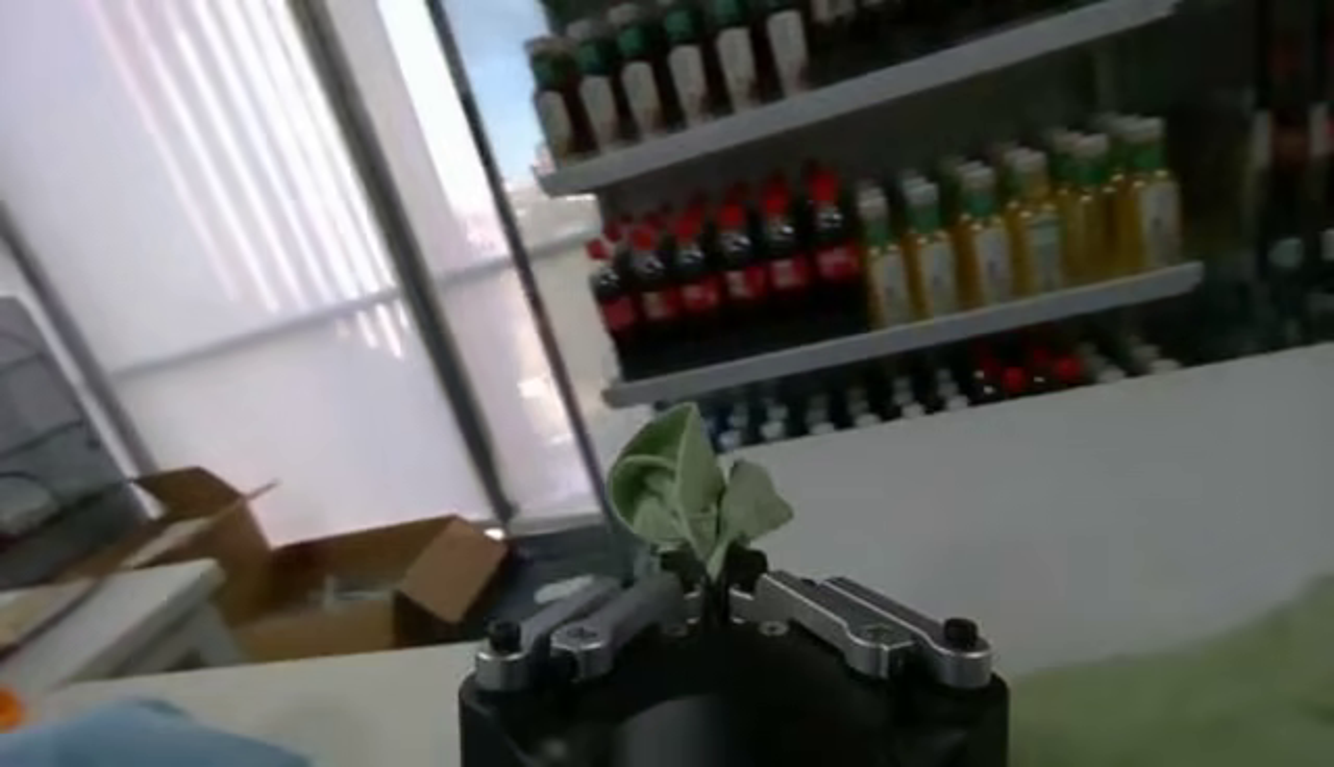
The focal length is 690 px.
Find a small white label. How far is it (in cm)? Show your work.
Pixel: (682, 59)
Edge pixels: (683, 46), (696, 121)
Span in the image = √((696 − 683)² + (121 − 46)²) = 76 px
Real span ≈ 10.4 cm
Distance from the camera = focal length × real span / span in the image = 690 × 10.4 / 76 = 94.4 cm
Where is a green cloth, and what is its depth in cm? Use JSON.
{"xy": [1224, 701], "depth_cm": 29.4}
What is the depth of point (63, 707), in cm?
56.7
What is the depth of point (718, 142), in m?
1.01
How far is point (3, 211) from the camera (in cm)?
210.5
